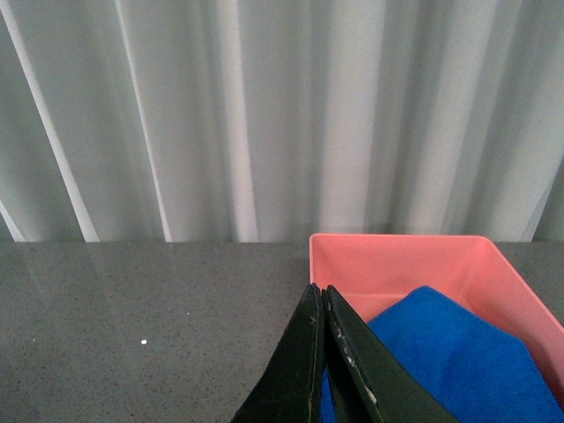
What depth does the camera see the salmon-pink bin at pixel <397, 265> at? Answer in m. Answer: 0.497 m.
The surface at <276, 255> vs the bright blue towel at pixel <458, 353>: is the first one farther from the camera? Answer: Yes.
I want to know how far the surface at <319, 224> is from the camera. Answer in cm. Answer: 65.4 cm.
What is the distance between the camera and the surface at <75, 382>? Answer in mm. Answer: 405 mm.
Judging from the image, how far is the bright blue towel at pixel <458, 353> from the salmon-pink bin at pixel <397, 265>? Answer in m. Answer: 0.162 m.
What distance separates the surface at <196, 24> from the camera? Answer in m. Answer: 0.513 m.
